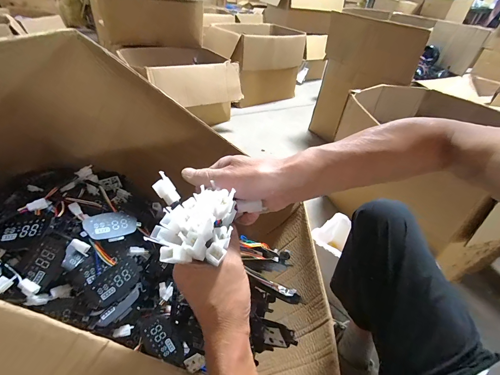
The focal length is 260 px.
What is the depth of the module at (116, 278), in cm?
53.8
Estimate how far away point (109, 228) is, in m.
0.552
